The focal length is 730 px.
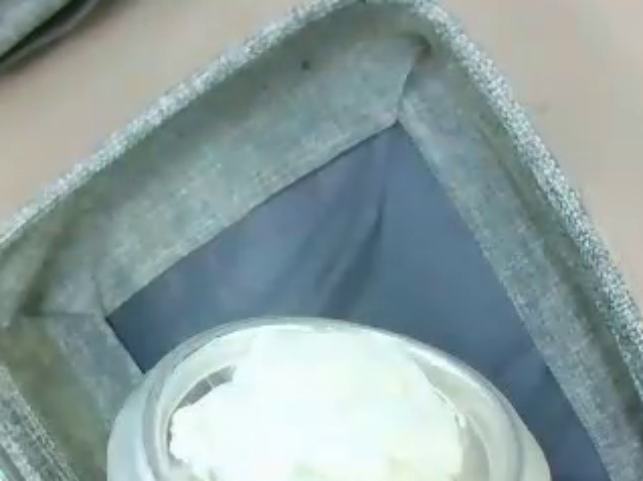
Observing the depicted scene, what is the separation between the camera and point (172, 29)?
31.7cm

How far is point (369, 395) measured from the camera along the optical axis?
100 millimetres

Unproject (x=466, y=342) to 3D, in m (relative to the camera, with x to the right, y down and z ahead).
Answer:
(0.063, 0.043, 0.311)

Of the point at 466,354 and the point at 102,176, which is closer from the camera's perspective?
the point at 102,176

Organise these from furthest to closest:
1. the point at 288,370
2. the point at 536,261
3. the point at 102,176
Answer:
the point at 536,261 → the point at 102,176 → the point at 288,370

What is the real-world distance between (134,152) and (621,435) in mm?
237

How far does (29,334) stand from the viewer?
0.301m

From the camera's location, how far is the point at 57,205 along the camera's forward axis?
0.838 ft

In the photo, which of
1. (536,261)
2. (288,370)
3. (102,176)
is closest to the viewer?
(288,370)

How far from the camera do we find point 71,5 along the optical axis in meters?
0.292

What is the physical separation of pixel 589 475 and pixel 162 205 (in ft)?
0.743

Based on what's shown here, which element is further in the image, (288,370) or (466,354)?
(466,354)

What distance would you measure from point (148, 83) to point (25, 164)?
0.072 m

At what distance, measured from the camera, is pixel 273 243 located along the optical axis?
314 mm

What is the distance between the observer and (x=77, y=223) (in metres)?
0.280

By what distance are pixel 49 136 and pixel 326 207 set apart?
5.32 inches

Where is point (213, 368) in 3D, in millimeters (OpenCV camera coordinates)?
(-15, 18, 103)

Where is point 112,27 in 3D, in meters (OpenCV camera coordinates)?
(-0.094, -0.100, 0.319)

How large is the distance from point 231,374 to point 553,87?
247 mm

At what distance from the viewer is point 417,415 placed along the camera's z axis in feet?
0.326

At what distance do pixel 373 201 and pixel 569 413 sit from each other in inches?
5.03

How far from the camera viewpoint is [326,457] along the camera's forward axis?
92mm
